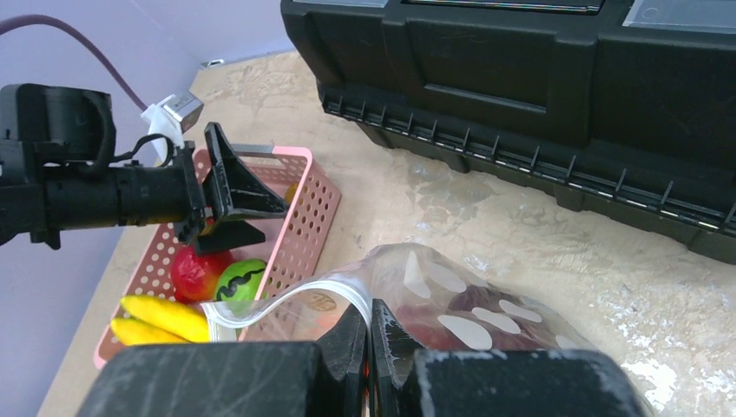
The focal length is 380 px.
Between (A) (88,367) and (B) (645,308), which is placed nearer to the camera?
(B) (645,308)

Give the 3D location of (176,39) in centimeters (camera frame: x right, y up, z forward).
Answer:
(-39.5, 34.6, 74.5)

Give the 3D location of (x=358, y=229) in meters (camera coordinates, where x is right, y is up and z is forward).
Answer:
(-0.019, -0.020, 0.450)

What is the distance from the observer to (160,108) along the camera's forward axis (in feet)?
1.28

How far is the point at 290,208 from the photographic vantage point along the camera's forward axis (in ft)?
1.29

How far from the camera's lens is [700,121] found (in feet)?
0.61

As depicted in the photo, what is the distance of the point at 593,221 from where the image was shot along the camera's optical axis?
344 mm

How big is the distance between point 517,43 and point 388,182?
0.26 m

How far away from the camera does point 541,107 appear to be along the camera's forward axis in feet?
0.79

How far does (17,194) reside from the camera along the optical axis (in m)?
0.26

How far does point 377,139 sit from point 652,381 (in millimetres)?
349

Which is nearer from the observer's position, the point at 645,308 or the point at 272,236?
the point at 645,308

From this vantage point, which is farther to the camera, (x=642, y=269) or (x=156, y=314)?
(x=156, y=314)

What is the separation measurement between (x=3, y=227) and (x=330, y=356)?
305 mm

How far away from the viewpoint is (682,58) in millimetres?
167

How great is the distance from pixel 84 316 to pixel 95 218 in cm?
42.6

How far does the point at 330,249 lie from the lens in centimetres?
45.4
